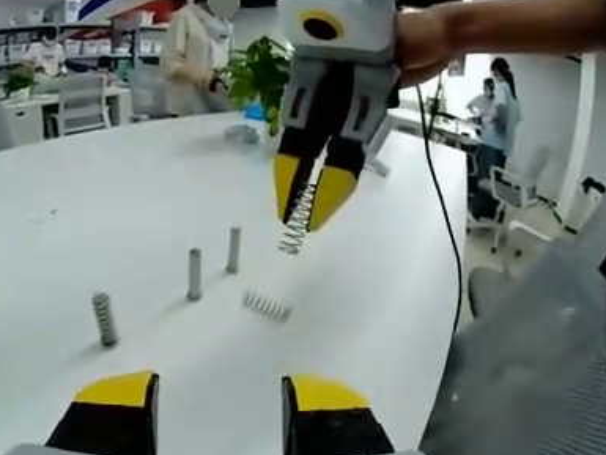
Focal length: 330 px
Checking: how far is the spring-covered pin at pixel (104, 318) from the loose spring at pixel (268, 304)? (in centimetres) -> 17.0
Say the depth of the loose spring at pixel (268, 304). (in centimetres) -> 34.7
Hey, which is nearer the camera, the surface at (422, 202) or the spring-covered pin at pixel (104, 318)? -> spring-covered pin at pixel (104, 318)
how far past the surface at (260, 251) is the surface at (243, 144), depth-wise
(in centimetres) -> 55.7
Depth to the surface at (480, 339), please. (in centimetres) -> 30.8
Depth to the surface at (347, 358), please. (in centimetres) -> 29.8
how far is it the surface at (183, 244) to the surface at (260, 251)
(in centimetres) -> 10.5
